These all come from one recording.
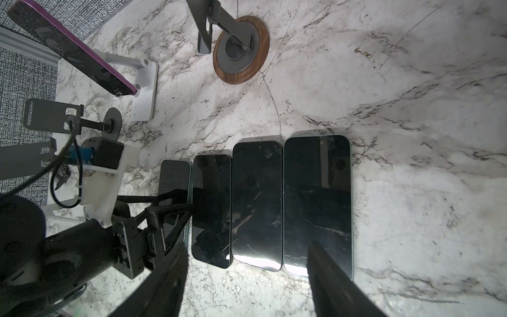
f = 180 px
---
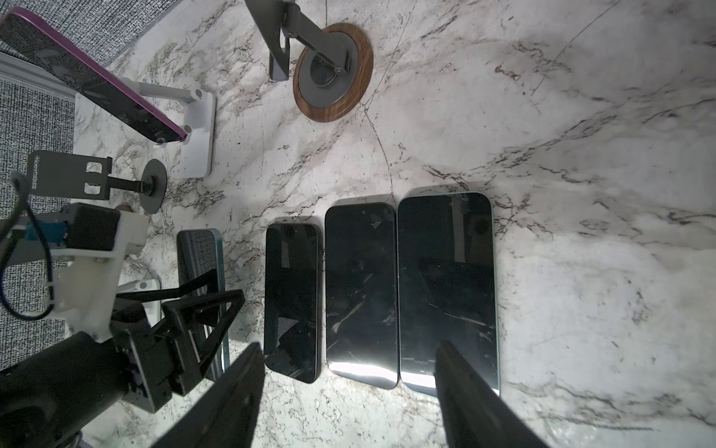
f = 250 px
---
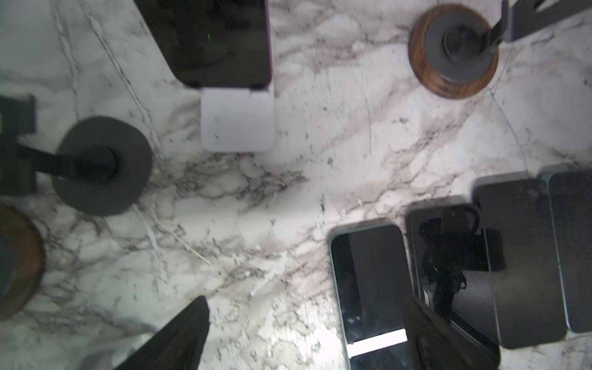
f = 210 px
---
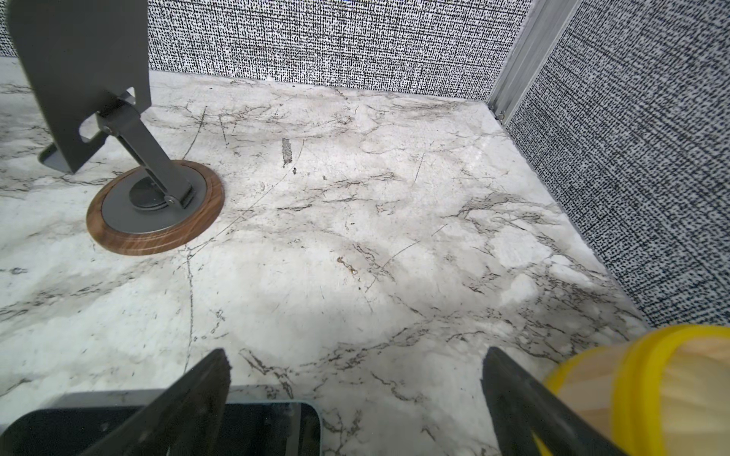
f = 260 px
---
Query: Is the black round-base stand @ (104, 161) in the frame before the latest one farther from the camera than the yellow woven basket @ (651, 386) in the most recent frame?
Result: Yep.
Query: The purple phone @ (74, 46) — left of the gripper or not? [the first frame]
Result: Yep.
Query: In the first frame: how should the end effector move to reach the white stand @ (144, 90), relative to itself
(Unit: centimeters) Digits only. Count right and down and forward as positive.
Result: (-19.9, -3.1, 30.8)
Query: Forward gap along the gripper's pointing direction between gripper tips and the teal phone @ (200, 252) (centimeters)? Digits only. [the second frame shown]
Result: 16.2
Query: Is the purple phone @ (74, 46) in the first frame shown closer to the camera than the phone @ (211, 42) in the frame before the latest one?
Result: Nope.
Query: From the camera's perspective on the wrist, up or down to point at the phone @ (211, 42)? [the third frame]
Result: up
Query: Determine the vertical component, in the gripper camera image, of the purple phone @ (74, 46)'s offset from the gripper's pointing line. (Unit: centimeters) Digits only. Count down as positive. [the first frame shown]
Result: -10.0
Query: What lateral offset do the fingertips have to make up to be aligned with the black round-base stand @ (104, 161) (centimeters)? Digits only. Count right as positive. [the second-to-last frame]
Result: -17.6
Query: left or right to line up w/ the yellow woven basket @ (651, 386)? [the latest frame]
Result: right
